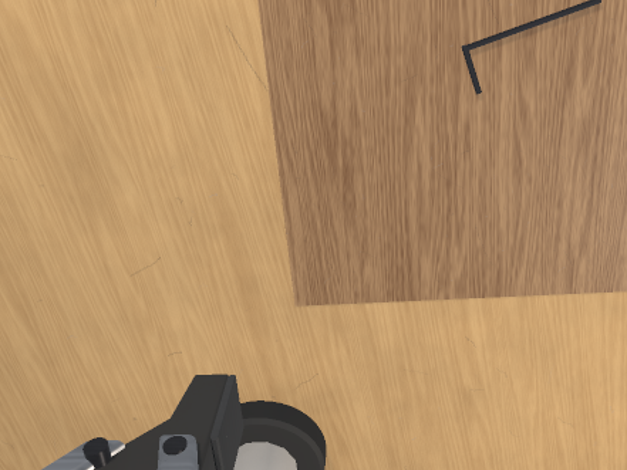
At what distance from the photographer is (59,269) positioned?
1.520 ft

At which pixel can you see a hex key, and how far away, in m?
(515, 31), 0.366 m

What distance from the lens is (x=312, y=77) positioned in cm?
39.1

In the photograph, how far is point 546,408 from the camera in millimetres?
486

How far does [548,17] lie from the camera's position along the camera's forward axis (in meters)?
0.36

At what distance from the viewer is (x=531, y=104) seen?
387 millimetres

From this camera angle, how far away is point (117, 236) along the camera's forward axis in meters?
0.45

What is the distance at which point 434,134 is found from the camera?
400 millimetres

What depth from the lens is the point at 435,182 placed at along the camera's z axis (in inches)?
16.28

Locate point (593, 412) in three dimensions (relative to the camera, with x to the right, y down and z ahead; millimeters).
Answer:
(202, 128, 485)
